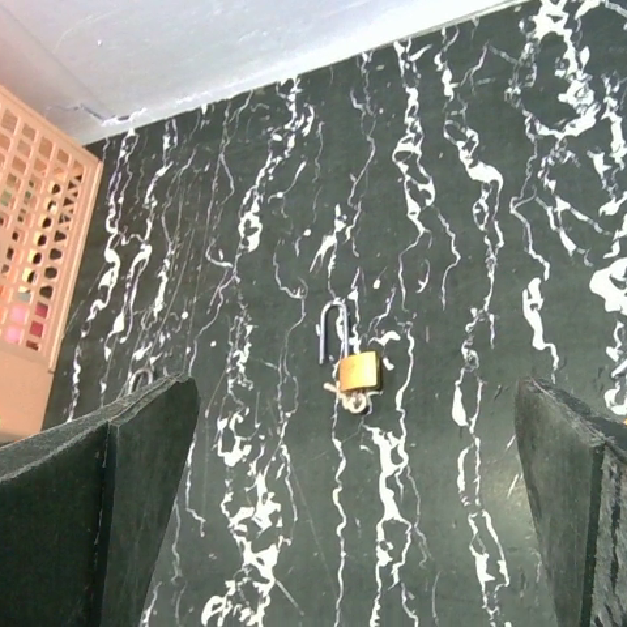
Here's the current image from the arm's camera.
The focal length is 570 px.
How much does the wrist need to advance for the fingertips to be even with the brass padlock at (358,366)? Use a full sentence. In the pointing direction, the distance still to close between the jaws and the brass padlock at (358,366) is 158 mm.
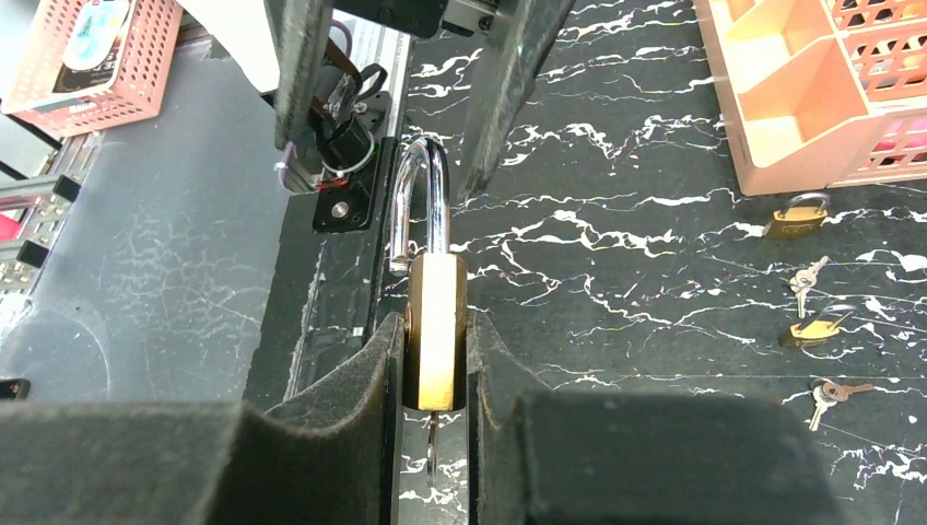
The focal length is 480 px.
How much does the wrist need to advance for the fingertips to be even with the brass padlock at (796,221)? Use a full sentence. In the pointing direction, the distance still to close between the jaws and the brass padlock at (796,221) is 179 mm.
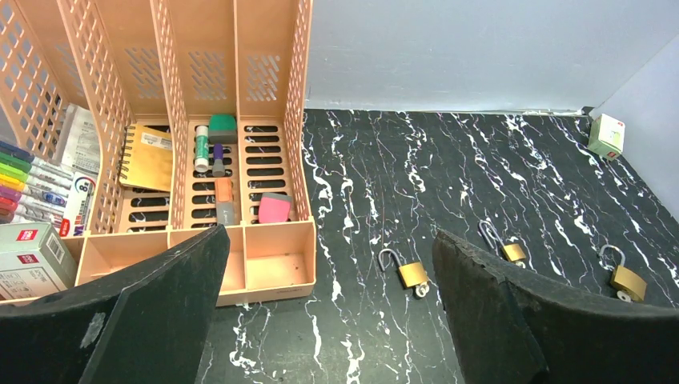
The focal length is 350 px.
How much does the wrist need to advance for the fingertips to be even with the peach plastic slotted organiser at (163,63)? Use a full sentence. In the pointing direction, the distance still to close between the jaws and the peach plastic slotted organiser at (163,63) is 281 mm.
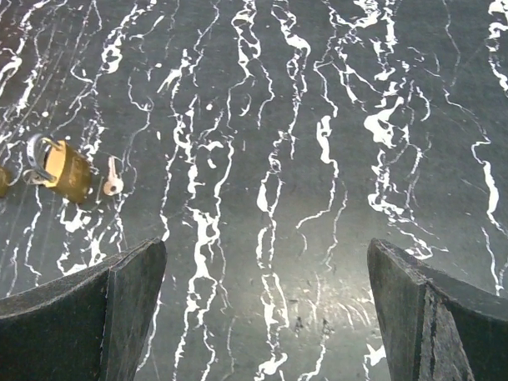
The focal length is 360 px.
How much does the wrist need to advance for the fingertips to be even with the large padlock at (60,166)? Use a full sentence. In the pointing direction, the distance still to close between the jaws and the large padlock at (60,166) is 152 mm.
